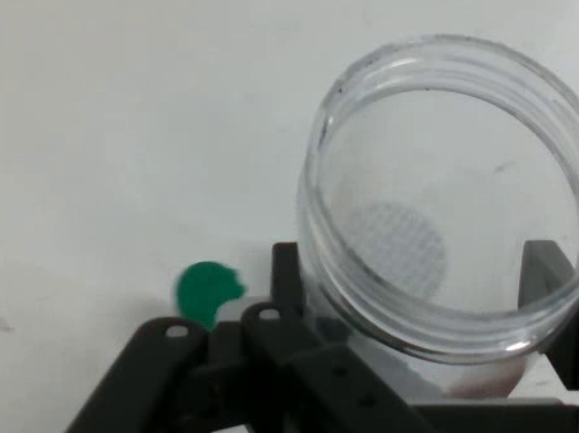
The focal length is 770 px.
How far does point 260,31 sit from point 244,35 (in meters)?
0.013

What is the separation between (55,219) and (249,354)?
414 millimetres

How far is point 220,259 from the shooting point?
52.5cm

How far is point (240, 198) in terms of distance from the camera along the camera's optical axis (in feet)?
1.808

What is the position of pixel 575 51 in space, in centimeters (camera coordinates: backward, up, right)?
(-65.6, 14.0, 24.3)

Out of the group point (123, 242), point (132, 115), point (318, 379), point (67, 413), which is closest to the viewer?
point (318, 379)

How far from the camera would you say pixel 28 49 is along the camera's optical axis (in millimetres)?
597

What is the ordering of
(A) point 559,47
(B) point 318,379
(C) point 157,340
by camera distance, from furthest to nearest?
(A) point 559,47
(C) point 157,340
(B) point 318,379

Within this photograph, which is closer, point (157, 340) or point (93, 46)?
point (157, 340)

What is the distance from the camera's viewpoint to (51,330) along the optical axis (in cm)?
48.9

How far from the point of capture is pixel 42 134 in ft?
1.838

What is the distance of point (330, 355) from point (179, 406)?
0.030 metres

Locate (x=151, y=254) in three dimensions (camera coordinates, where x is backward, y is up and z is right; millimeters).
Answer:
(-522, -26, -93)

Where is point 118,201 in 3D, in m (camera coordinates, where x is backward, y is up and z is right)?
(-0.540, 0.011, -0.119)

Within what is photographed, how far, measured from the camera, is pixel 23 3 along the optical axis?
2.033ft

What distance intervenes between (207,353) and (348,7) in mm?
556

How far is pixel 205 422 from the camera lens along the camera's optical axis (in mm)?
141

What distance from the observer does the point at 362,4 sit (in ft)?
2.167

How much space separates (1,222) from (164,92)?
0.508 feet

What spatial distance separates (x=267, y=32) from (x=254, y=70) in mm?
43

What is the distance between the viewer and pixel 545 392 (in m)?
0.498

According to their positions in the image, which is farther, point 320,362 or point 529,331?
point 529,331

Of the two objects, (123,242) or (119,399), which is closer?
(119,399)
